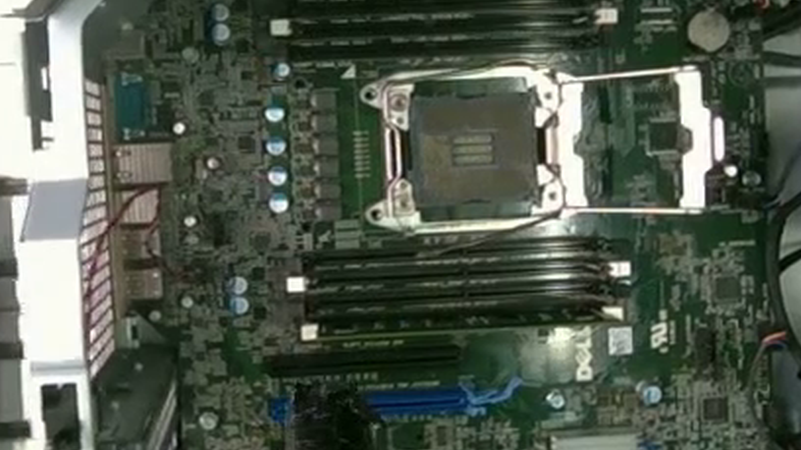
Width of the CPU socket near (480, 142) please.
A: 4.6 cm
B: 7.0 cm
B: 7.0 cm
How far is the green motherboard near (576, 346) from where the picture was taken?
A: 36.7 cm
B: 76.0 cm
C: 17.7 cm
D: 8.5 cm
A: 36.7 cm
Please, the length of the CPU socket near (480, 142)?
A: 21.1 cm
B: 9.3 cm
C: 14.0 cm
C: 14.0 cm
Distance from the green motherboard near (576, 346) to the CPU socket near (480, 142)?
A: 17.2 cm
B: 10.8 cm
B: 10.8 cm
